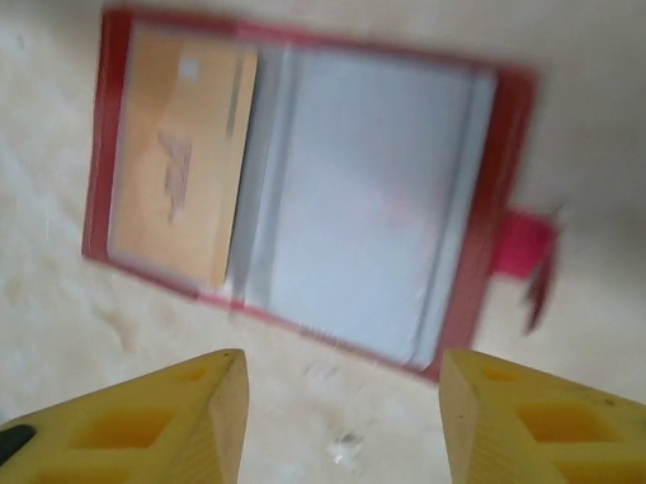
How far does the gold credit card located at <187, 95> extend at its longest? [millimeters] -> 90 millimeters
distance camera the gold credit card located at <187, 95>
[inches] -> 7.0 inches
